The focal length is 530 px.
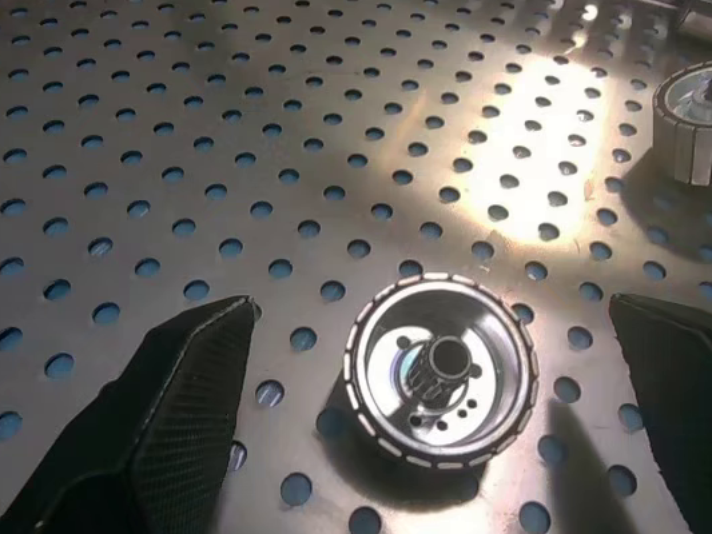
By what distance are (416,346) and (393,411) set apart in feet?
0.045

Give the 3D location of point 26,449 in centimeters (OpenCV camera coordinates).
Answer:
(-6.9, 3.8, 11.2)

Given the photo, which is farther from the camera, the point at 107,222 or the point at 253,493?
the point at 107,222

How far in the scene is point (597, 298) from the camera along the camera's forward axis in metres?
0.137

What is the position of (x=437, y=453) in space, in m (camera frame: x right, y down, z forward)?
(0.015, 0.033, 0.093)

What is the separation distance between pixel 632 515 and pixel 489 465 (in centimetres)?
3.0

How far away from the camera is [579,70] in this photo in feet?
0.660

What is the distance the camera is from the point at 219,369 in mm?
86

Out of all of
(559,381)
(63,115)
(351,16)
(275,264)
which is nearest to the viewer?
(559,381)

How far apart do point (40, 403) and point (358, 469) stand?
72mm

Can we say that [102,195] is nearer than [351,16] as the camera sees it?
Yes

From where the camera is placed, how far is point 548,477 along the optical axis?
110 millimetres

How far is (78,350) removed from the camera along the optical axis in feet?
0.411

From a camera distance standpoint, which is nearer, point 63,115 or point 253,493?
point 253,493

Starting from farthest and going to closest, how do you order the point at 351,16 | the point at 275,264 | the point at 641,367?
the point at 351,16, the point at 275,264, the point at 641,367

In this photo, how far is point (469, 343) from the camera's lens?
0.106 m

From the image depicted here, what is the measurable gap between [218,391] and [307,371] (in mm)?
40

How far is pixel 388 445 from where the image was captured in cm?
9.4

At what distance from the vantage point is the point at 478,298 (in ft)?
0.347

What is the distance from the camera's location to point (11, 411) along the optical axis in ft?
0.383

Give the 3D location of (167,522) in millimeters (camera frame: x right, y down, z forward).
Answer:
(-23, 32, 66)

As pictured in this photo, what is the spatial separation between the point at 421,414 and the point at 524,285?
5.8 centimetres

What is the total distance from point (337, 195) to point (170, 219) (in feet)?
0.158
